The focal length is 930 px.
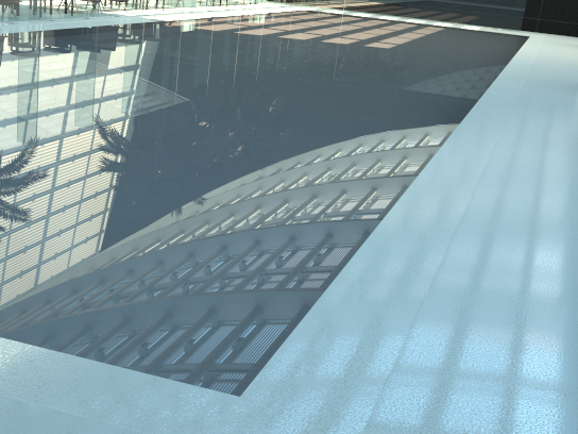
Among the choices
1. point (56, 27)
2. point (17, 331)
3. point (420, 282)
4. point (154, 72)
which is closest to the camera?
point (17, 331)

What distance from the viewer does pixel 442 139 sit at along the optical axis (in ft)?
36.9

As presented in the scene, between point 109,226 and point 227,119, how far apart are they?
488 cm

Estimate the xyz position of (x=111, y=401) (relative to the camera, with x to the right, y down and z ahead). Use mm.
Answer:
(-727, 752, 3699)

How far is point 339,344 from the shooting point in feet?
15.2

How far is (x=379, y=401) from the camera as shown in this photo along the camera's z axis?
3.98m

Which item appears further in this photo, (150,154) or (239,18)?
(239,18)

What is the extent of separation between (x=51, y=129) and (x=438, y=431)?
20.9 feet

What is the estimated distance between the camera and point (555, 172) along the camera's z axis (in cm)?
975

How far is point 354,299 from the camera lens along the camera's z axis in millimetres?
5337

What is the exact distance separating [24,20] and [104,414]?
58.2 feet

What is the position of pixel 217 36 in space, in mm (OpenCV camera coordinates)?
(-1661, -4069, 21748)

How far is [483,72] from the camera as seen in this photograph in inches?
794

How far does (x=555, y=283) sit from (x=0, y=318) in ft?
11.4

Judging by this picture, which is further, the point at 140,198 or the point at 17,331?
the point at 140,198

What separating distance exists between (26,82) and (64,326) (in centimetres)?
812

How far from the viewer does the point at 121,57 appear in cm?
1566

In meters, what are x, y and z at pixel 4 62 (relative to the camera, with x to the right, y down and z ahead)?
(-4.14, -2.25, 13.55)

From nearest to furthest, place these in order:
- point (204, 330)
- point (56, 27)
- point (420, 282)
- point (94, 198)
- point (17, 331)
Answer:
point (17, 331)
point (204, 330)
point (420, 282)
point (94, 198)
point (56, 27)

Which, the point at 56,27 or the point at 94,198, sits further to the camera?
the point at 56,27

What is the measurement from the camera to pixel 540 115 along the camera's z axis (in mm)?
14062

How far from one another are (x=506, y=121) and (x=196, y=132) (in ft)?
16.7

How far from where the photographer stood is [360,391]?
4.10 meters
